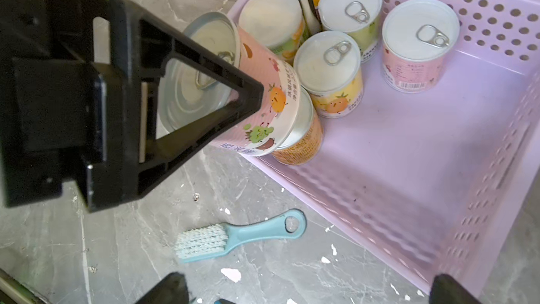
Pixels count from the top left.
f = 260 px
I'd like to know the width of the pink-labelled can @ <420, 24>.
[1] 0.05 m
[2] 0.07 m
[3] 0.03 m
2
